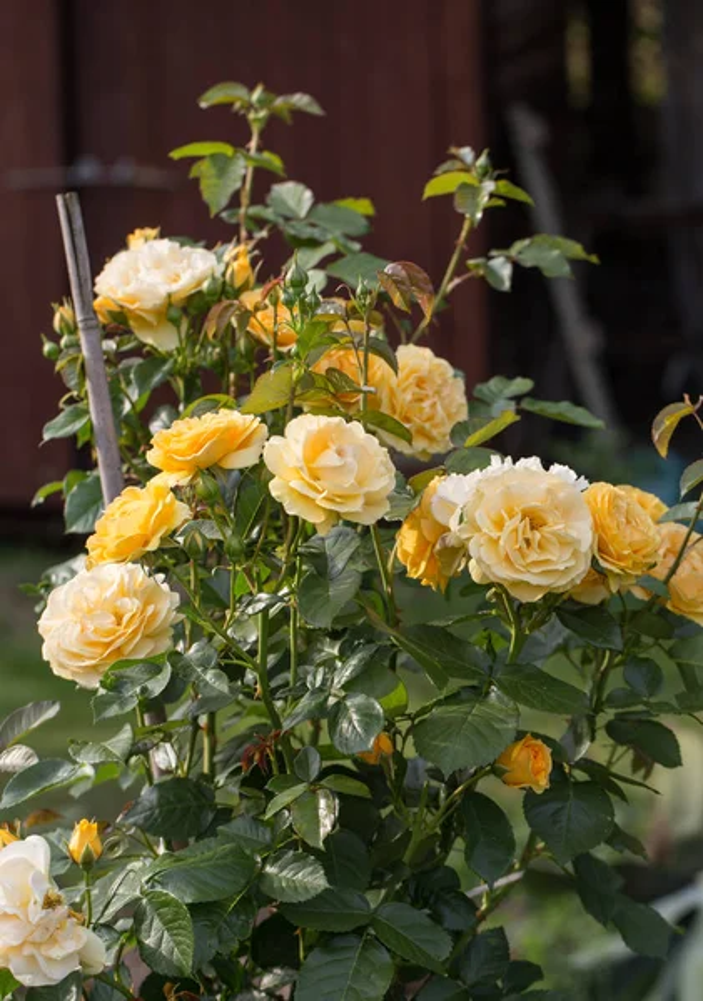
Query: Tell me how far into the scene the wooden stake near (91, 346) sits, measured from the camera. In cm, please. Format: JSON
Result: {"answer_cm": 168.4}
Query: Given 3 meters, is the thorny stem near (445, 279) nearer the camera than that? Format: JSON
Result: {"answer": true}
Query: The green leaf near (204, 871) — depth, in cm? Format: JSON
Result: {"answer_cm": 143.7}
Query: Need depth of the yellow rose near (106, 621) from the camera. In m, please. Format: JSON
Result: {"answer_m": 1.437}
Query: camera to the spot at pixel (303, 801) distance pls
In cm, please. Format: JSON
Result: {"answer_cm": 145.2}
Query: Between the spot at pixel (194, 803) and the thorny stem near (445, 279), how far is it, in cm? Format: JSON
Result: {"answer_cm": 43.1}
